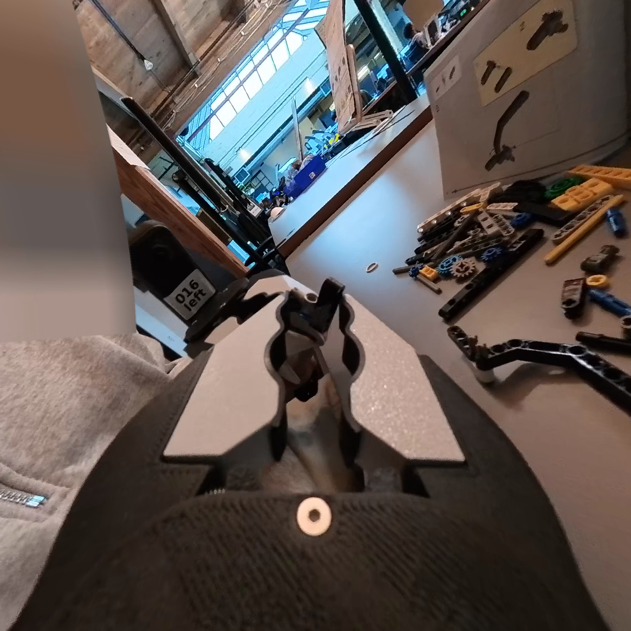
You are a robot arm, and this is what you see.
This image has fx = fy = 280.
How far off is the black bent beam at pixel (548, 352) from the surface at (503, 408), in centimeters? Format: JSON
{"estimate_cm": 3}
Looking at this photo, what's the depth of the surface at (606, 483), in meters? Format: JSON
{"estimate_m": 0.10}
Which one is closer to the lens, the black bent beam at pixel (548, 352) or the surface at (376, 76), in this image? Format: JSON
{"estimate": "black bent beam at pixel (548, 352)"}
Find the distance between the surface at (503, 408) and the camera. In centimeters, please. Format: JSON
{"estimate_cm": 14}
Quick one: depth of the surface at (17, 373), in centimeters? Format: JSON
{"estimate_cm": 18}
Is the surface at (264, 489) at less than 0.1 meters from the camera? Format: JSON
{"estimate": false}
